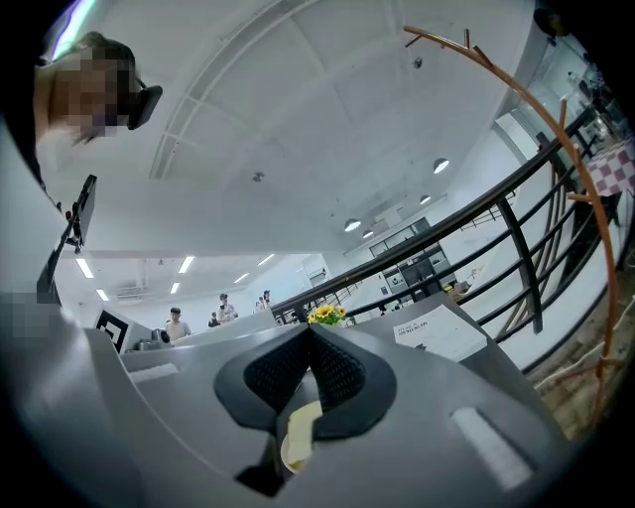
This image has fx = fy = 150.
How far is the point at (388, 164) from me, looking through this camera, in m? The depth is 3.60 m.
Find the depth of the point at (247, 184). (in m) 2.78 m, roughly.
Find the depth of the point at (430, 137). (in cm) The camera is 288 cm from the point at (430, 137).
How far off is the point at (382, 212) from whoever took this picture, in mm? The depth is 5748 mm.
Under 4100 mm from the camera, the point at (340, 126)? Yep.
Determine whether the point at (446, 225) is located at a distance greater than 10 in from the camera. Yep.
